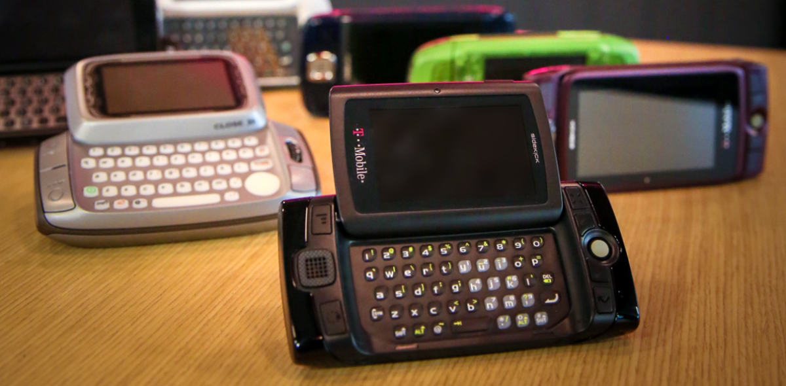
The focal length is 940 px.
Prompt: How far does the qwerty keyboard @ <175, 174> lie from the point of view of this shot, in inches? A rough figure will do. Leave out the unit.
Response: 17

Prompt: How far does the green phone @ <515, 54> lie from the point of view of this shot, in inches? A rough figure will do. Leave out the unit.
Response: 21

Prompt: How far does the dark purple phone @ <656, 122> lie from the point of view of this shot, in inches? A rough figure will do. Leave out the unit.
Response: 19

Prompt: How far does the spacebar key @ <185, 201> lie from the point of view of this shot, in inches? A rough figure will do. Leave out the unit.
Response: 17

Prompt: How far does the silver sidekick phone @ <168, 152> lie from the point of view of this shot, in inches? A rough figure will do. Leave out the unit.
Response: 18

